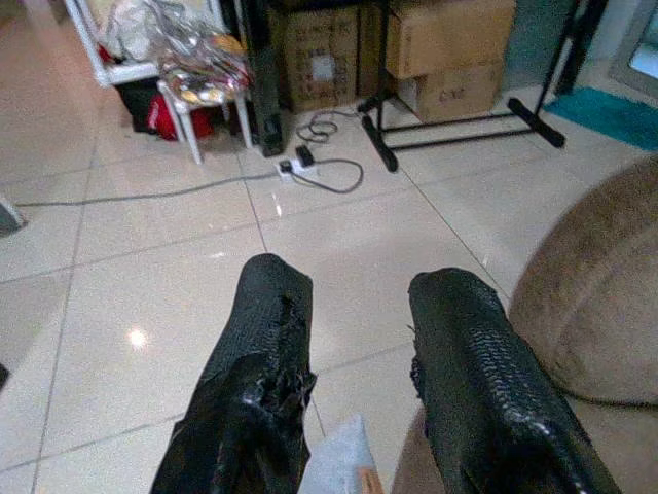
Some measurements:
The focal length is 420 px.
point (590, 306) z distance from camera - 39 centimeters
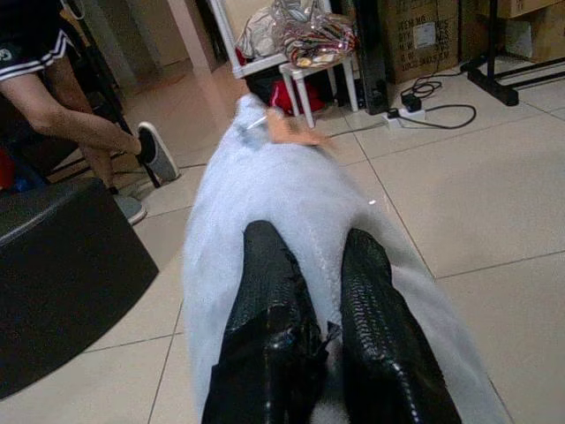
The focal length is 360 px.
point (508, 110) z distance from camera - 112 centimeters
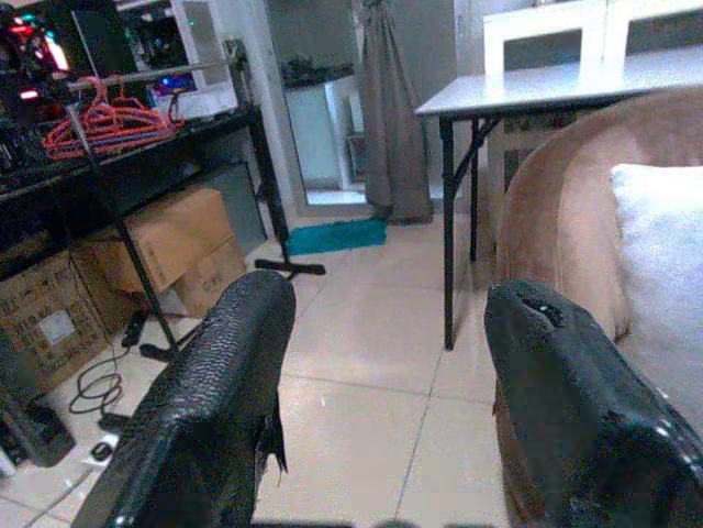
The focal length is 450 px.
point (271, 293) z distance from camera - 9 centimeters
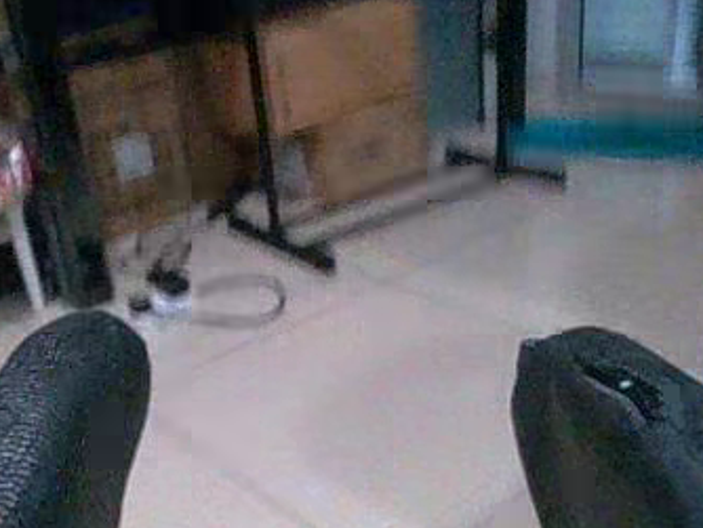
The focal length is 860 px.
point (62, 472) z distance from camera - 7 centimeters
